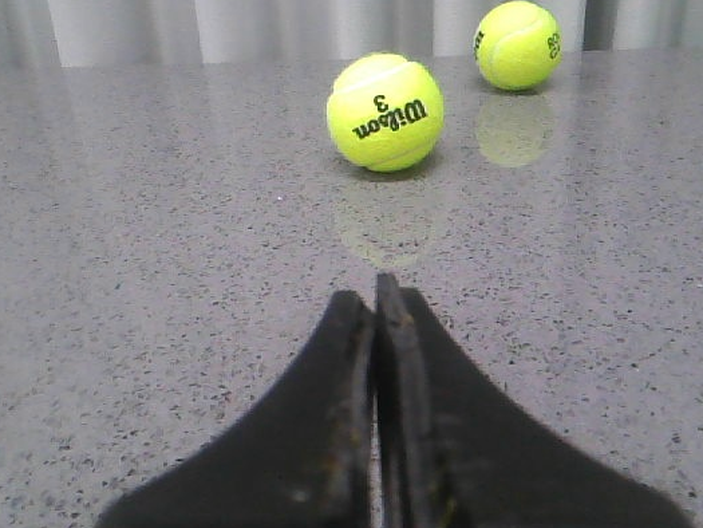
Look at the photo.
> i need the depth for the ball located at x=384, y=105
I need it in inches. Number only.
13.9
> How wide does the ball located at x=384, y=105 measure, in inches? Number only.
2.6
